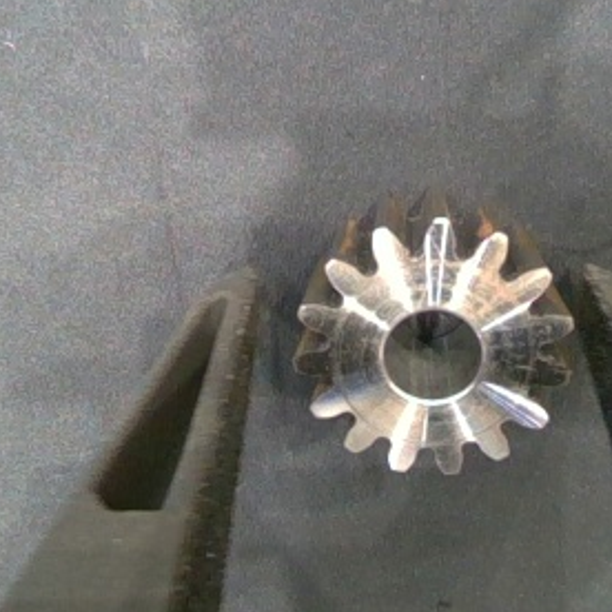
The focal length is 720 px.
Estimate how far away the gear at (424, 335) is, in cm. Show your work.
Physical span ≈ 3.3 cm
Edges: (351, 263), (508, 419)
Span in pixels = sqrt((508 - 351)^2 + (419 - 263)^2) = 221 px
Depth = focal length * physical span / span in pixels = 720 * 3.3 / 221 = 10.8 cm
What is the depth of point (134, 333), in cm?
13.7
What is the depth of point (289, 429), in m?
0.143
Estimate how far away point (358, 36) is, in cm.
11.4
